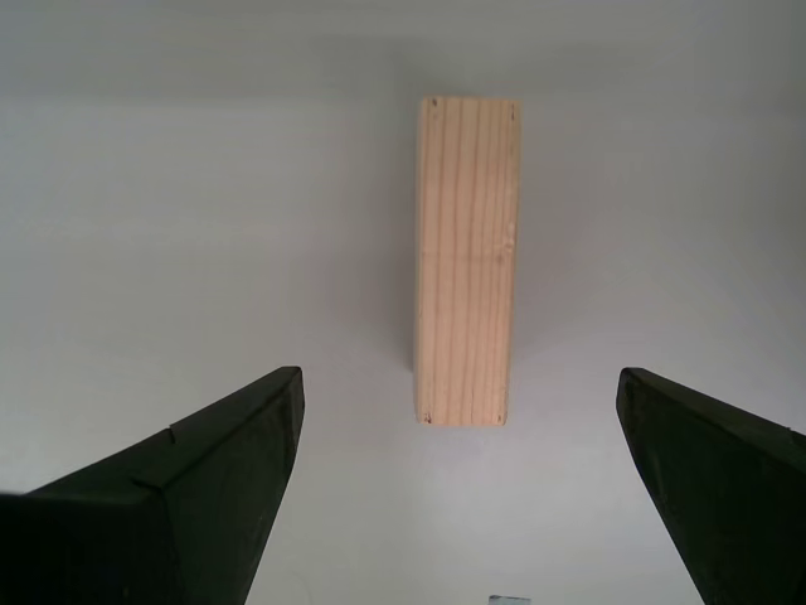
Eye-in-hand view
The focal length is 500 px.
Tell me how wide the block at (469, 167) is. (Unit: cm) Reply in plain English. 3.6 centimeters or so.
Guess the length of the block at (469, 167). (Unit: cm) Reply in plain English. Estimated 12.3 centimeters.
